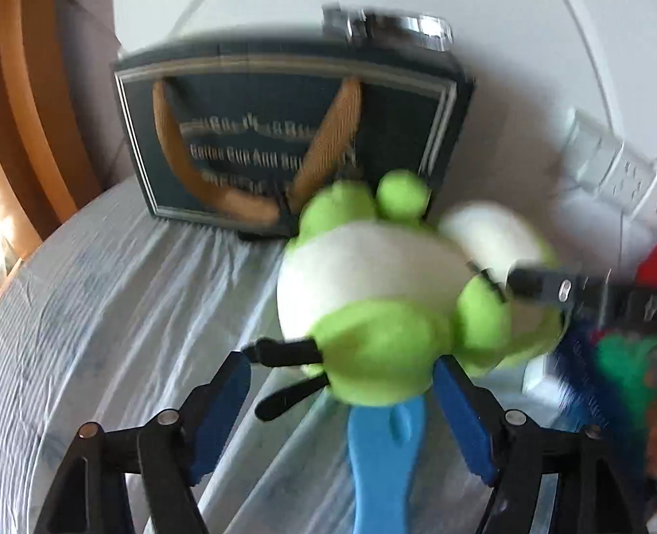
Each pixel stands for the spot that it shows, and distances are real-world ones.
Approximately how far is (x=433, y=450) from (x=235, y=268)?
21.6 cm

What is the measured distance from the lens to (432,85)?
147 millimetres

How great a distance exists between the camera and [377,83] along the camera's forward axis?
15.2cm

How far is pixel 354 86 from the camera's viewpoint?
0.15 metres

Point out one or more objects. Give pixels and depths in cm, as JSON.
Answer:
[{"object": "wrinkled pale cloth", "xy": [97, 339], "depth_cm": 19.5}, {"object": "dark gift box", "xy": [292, 130], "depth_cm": 18.6}]

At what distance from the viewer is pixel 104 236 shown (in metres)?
0.27

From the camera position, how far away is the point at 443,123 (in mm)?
163

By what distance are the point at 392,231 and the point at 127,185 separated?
36.7 centimetres

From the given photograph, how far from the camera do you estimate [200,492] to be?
137 mm

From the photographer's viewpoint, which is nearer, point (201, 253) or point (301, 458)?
point (301, 458)

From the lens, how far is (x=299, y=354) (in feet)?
0.37

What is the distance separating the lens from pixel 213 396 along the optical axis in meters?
0.08

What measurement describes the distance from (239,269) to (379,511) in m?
0.22

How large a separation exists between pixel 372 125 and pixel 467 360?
0.15m

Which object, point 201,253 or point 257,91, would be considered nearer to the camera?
point 257,91

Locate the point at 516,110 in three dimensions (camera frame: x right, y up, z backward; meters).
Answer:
(0.185, 0.159, -0.225)

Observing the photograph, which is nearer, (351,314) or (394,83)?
(351,314)

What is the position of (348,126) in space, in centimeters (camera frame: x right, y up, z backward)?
(1.2, 8.8, -17.2)
